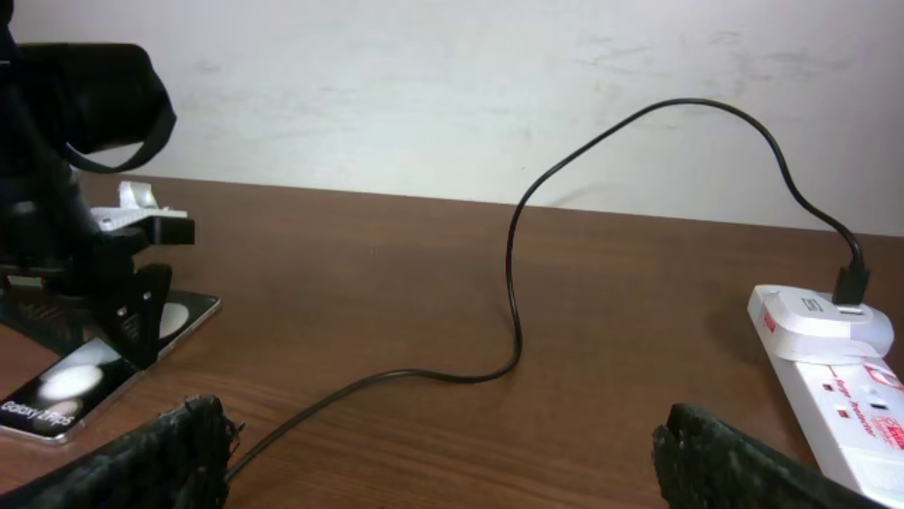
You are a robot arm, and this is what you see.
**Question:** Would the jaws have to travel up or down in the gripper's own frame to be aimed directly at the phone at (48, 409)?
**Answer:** Move the gripper down.

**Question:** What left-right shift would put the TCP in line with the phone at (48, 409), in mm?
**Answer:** 278 mm to the left.

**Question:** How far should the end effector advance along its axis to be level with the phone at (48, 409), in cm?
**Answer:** Estimated 16.8 cm.

